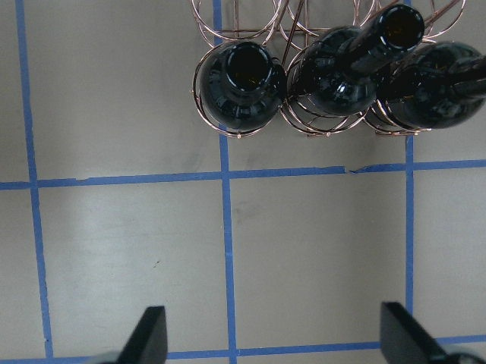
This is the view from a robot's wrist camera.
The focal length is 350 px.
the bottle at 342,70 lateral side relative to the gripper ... right
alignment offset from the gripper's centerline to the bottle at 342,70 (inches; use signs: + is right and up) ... [2, 5]
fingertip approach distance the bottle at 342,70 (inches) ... 4
